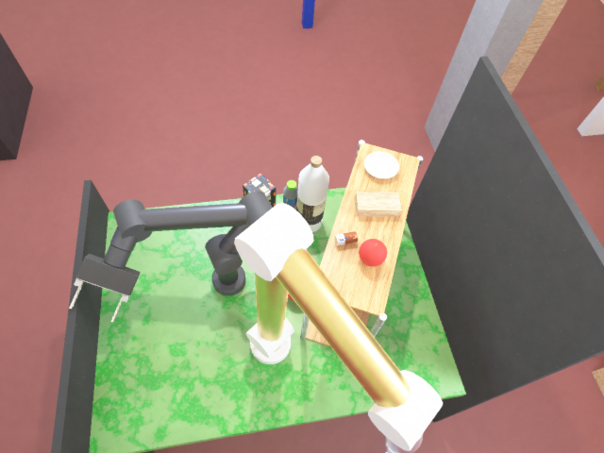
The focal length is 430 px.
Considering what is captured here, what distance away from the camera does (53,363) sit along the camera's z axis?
1.764 metres

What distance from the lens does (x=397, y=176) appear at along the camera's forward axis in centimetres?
112.5

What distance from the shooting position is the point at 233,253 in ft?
3.631

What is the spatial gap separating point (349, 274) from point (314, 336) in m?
0.324

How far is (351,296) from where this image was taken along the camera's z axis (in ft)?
3.084

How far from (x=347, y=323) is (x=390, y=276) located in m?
0.331

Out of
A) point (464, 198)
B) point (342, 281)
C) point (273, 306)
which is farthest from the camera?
point (464, 198)

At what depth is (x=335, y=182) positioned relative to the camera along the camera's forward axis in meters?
2.338

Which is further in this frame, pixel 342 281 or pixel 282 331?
pixel 282 331

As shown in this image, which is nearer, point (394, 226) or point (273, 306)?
point (273, 306)

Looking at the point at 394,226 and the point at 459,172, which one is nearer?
the point at 394,226

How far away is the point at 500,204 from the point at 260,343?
71.0 cm

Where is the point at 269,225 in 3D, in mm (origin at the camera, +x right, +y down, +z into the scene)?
(-49, -2, 645)

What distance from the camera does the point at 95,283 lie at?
104.7 centimetres

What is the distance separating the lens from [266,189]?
122.1 cm

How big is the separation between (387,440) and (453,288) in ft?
2.377

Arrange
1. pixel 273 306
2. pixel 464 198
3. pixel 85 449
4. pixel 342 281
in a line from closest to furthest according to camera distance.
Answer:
pixel 273 306
pixel 342 281
pixel 85 449
pixel 464 198

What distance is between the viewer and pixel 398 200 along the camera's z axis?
3.442 feet

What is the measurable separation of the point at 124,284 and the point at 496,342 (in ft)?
3.328

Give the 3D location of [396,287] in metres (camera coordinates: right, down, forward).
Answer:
(0.292, 0.187, 1.311)

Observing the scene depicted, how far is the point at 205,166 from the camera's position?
92.47 inches

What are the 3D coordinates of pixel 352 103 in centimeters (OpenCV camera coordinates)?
(31.7, -77.3, 267.4)

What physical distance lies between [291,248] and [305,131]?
1.971 meters
